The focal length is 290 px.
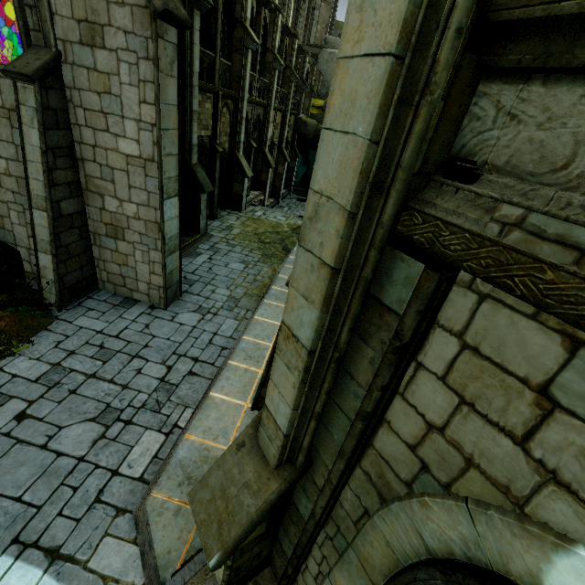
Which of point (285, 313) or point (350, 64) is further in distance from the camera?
point (285, 313)

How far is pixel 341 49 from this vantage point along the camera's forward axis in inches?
57.3

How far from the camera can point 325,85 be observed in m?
42.2

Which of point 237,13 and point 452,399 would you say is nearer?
point 452,399

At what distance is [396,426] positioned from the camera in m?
1.96

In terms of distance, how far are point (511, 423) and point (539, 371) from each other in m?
0.31

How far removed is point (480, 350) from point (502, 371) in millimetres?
125

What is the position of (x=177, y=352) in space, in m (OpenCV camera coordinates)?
(-3.23, 1.68, 8.23)

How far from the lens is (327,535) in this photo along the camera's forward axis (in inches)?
114

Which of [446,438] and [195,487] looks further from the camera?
[195,487]

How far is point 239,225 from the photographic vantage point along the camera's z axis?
59.0 ft

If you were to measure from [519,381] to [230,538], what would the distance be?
2.99 m

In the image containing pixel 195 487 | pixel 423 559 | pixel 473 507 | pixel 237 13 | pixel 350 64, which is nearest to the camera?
pixel 350 64

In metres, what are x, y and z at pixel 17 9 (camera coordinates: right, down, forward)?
(-6.12, -6.30, 6.52)

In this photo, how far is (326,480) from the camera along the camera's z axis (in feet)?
8.50

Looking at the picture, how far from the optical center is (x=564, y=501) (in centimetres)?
126

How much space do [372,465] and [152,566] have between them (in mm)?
4460

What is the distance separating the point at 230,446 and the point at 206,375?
4.74 m

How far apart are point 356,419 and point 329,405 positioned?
350mm

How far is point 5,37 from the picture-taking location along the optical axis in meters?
7.32

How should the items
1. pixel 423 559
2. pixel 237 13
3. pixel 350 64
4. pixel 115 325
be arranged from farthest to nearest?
pixel 237 13, pixel 115 325, pixel 423 559, pixel 350 64

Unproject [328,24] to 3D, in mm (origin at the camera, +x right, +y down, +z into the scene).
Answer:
(5015, -37261, 40625)

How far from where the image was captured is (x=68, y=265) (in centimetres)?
858
